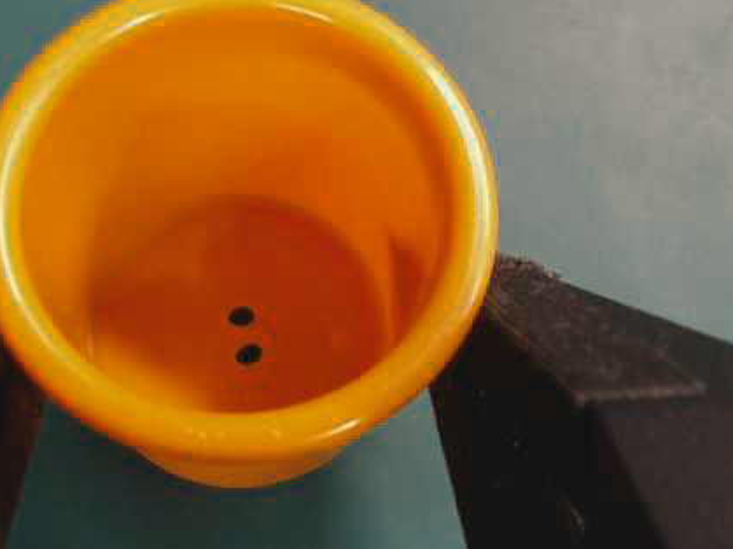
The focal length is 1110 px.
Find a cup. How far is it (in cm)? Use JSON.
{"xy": [235, 194], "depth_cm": 16.0}
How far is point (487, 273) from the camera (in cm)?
11.5
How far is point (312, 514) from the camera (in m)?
0.165
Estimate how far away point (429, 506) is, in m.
0.165
